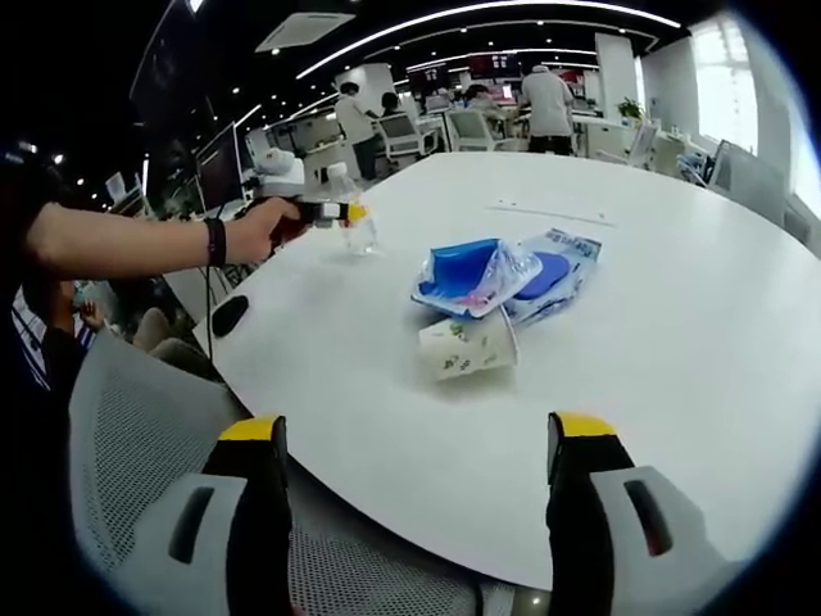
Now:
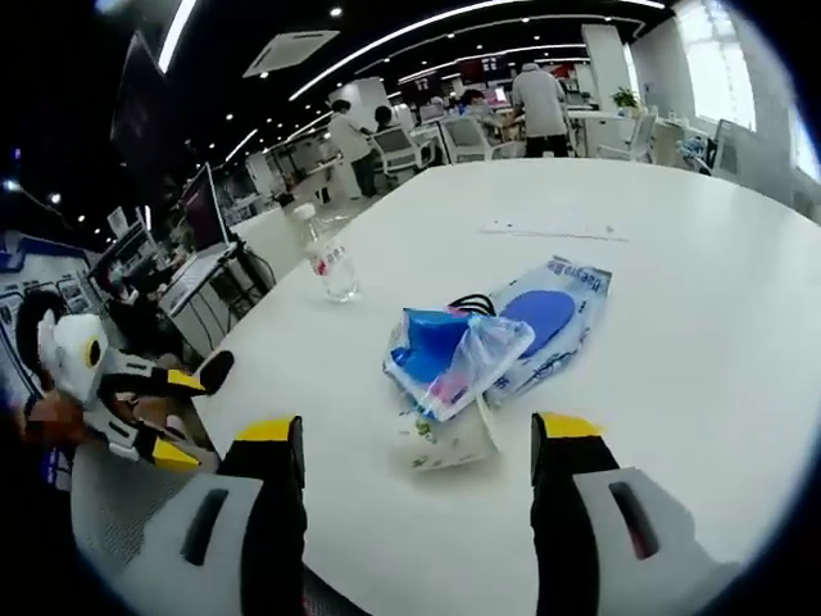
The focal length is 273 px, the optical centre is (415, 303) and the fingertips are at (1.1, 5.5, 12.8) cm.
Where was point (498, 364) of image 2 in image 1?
[517, 279]
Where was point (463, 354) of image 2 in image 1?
[492, 268]
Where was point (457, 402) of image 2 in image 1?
[488, 303]
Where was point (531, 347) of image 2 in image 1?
[537, 283]
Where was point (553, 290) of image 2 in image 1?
[551, 253]
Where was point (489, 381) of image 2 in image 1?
[510, 292]
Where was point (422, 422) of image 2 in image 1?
[456, 325]
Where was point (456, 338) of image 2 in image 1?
[484, 258]
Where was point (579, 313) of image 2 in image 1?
[573, 272]
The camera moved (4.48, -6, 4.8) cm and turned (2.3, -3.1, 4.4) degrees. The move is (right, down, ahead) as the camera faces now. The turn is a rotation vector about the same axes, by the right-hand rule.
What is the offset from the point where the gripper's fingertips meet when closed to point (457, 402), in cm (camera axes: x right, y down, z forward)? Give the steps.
Match in image 1: (488, 303)
Lens distortion: small
Corrected for the turn = (488, 303) rotated by (-2.3, 3.1, -4.4) degrees = (504, 308)
Shift in y = 308 - 402 = -94 px
Pixels from centre = 308 - 303 = 5 px
Depth = (focal length × move down - pixels from centre × move ahead) / shift = (273 × (-6) - 5 × 4.8) / (-94) = (-1638 - 24) / (-94) = -1662 / (-94) = 17.7 cm
Right of the camera ≈ 2.9 cm
Down from the camera ≈ 6.8 cm
From the fingertips = (right, down, depth) - fingertips = (2.9, 6.8, 17.7) - (1.1, 5.5, 12.8) = (1.8, 1.3, 4.9) cm
Between the fingers? no
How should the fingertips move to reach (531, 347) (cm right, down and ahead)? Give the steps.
Match in image 1: (537, 283)
Lens distortion: too large to triangulate
Depth ≈ 25.8 cm
Right of the camera ≈ 11.9 cm
Down from the camera ≈ 4.5 cm
From the fingertips = (right, down, depth) - fingertips = (11.9, 4.5, 25.8) - (1.1, 5.5, 12.8) = (10.8, -1.0, 13.0) cm
Between the fingers? no
